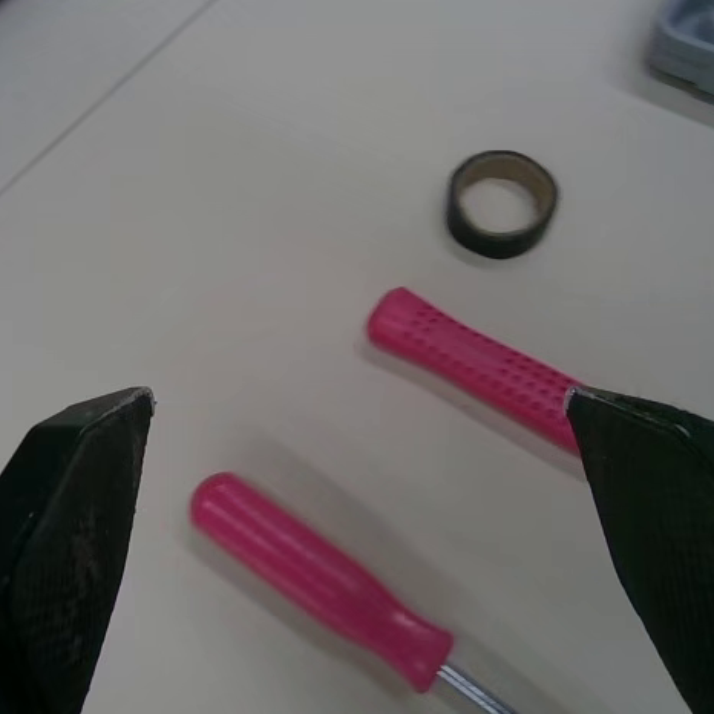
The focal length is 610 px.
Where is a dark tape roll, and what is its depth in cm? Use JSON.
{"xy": [501, 163], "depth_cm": 23.1}
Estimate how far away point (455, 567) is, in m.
0.179
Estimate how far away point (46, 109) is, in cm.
27.7
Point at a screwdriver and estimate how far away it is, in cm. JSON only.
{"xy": [304, 567], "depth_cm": 16.8}
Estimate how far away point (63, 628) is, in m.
0.066
